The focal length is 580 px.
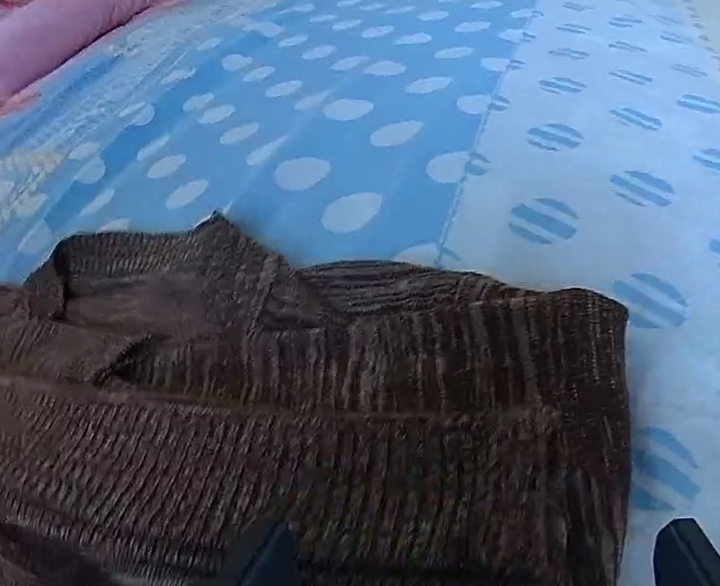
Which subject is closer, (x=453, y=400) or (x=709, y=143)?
(x=453, y=400)

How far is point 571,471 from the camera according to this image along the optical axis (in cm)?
14.3

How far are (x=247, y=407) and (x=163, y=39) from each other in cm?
72.2

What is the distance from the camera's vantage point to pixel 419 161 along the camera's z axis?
0.292 metres

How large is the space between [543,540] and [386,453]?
0.167ft

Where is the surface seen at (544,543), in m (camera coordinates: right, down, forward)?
(0.045, 0.063, 0.129)

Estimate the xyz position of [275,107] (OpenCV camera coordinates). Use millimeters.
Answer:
(-67, -140, 419)

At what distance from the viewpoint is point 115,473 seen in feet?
0.579

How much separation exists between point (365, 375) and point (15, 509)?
13.9 cm

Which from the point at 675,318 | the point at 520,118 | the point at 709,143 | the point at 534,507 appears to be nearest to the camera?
the point at 534,507

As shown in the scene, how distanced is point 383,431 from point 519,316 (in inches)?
2.21

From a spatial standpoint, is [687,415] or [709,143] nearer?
[687,415]

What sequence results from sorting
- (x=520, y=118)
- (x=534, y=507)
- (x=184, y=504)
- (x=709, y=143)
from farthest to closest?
(x=520, y=118) → (x=709, y=143) → (x=184, y=504) → (x=534, y=507)

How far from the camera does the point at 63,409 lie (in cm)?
20.1

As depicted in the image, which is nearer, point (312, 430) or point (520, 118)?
point (312, 430)

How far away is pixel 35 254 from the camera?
356 millimetres

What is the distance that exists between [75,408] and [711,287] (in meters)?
0.249

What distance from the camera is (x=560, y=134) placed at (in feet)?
0.946

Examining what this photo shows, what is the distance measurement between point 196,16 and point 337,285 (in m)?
0.796

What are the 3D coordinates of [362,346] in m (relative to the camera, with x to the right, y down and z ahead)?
(0.001, 0.018, 0.191)

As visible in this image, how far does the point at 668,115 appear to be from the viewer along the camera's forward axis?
291 mm

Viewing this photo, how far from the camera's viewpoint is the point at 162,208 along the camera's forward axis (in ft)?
1.130

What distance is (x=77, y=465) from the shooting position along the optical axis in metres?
0.181
